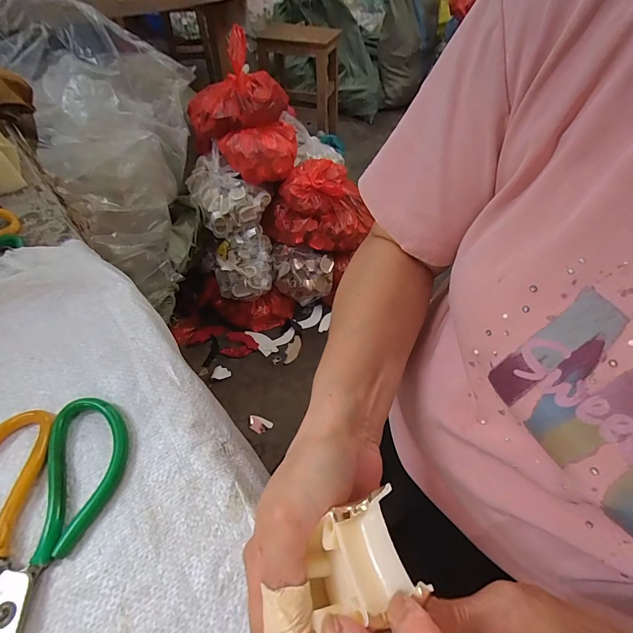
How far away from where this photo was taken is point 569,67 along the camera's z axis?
0.16 meters

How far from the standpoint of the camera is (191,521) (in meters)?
0.23

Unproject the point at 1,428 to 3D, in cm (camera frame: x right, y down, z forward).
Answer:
(-22.0, 7.9, 25.3)

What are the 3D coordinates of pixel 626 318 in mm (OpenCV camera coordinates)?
(143, 1, 167)

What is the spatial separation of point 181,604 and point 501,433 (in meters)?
0.21

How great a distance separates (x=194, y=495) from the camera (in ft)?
0.79

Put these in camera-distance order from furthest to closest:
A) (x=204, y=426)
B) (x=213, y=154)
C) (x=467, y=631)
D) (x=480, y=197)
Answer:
1. (x=213, y=154)
2. (x=204, y=426)
3. (x=480, y=197)
4. (x=467, y=631)

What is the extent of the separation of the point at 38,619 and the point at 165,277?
2.597 ft

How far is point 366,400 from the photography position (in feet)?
0.74

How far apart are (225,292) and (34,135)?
548 millimetres

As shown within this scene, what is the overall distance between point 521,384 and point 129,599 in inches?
9.90

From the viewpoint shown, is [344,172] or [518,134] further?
[344,172]

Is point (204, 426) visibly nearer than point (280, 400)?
Yes

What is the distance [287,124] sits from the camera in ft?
3.43

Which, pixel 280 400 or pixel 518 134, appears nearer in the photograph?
pixel 518 134

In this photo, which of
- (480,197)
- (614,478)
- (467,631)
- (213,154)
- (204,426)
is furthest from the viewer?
(213,154)

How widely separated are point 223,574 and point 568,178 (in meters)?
0.28

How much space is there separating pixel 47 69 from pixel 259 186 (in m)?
0.52

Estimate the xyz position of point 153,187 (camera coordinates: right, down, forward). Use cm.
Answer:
(-39.8, -31.6, 88.5)

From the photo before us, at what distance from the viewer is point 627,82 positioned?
0.15m

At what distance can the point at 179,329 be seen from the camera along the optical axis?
44.40 inches

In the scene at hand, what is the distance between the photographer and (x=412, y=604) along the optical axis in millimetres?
131

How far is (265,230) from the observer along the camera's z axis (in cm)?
112.1
